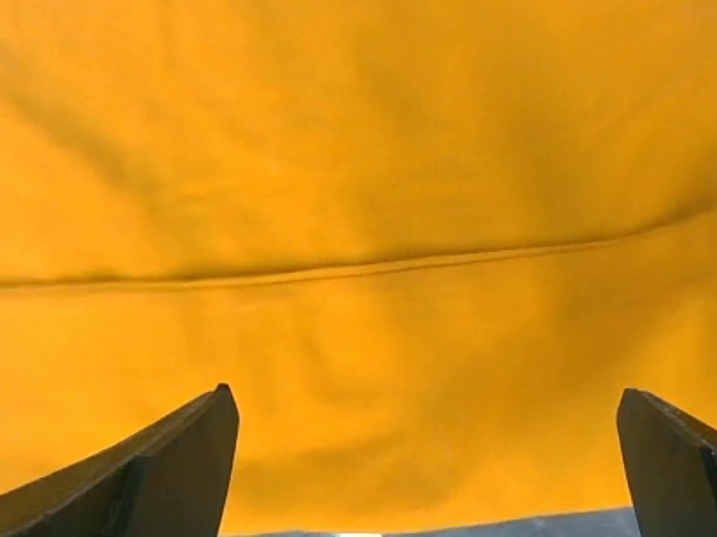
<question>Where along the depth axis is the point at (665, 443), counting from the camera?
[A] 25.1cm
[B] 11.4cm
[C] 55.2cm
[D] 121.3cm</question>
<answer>B</answer>
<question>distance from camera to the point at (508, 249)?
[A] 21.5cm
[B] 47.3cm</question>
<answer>A</answer>
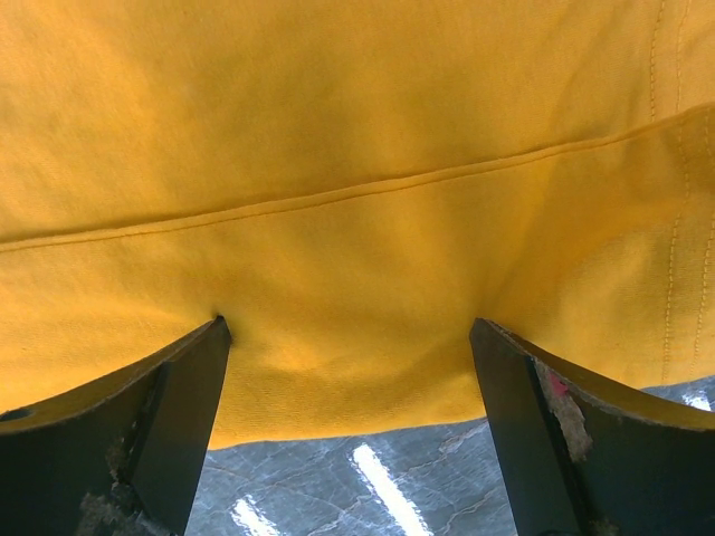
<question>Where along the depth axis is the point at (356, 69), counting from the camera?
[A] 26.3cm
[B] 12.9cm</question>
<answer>B</answer>
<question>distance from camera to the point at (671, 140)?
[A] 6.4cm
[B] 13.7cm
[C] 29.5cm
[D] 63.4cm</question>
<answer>B</answer>
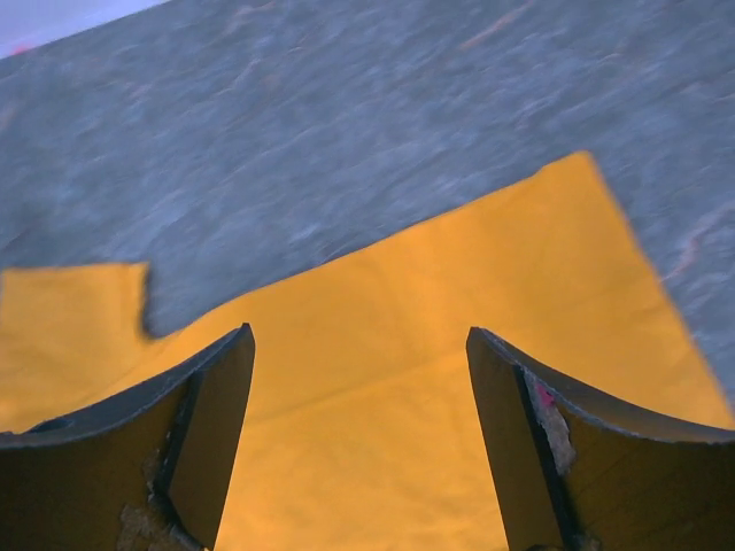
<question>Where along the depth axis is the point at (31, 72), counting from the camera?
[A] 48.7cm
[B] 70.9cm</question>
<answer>A</answer>
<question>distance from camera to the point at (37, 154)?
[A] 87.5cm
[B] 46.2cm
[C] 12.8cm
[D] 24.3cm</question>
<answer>B</answer>
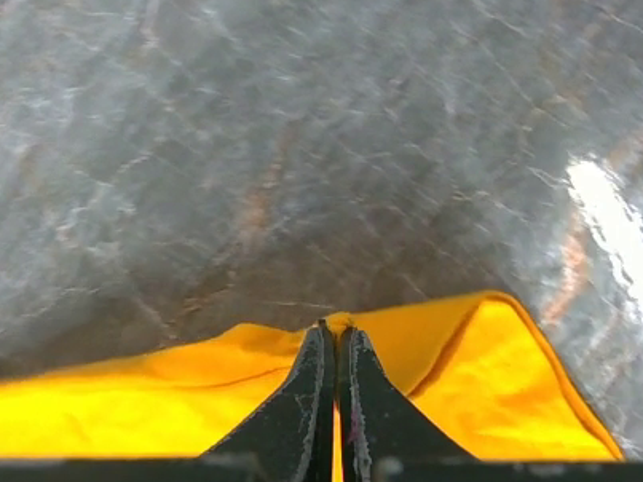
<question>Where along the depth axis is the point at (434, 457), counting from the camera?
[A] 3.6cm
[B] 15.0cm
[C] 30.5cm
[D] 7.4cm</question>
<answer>D</answer>
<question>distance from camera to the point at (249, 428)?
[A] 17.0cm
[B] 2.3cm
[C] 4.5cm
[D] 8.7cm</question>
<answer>D</answer>
